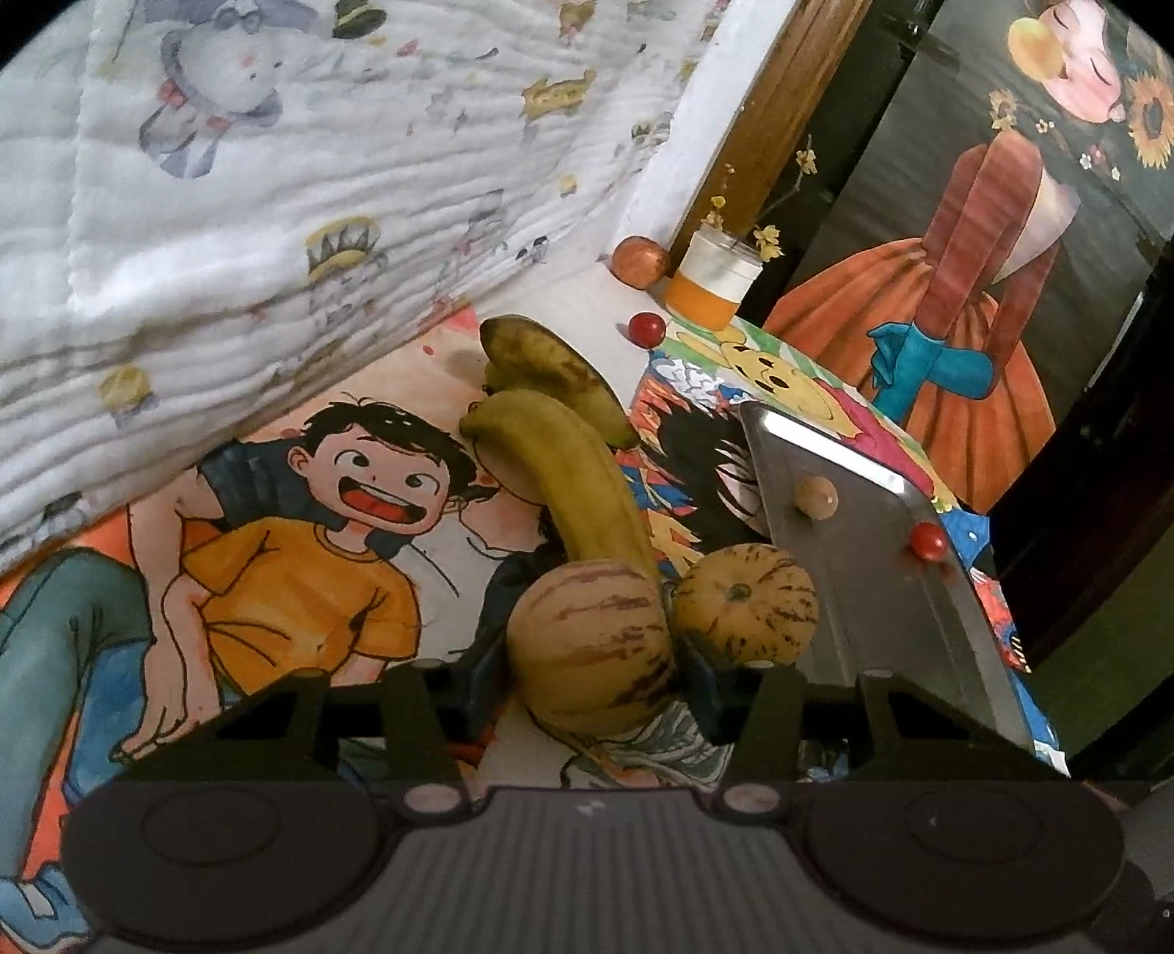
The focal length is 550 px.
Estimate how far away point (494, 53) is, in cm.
14.2
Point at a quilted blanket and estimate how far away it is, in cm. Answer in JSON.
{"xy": [257, 183], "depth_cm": 9.8}
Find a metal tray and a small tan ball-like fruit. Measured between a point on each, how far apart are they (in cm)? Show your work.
Metal tray: at (872, 587), depth: about 30.8 cm
Small tan ball-like fruit: at (817, 497), depth: about 32.7 cm
Offset across the image: about 6.5 cm
Depth offset = 32.7 - 30.8 = 1.9 cm
Straight-line distance = sqrt(offset across the image^2 + depth offset^2) = sqrt(6.5^2 + 1.9^2) = 6.8 cm
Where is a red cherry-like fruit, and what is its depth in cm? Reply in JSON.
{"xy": [928, 543], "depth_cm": 35.5}
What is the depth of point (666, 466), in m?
0.31
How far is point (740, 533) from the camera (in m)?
0.29
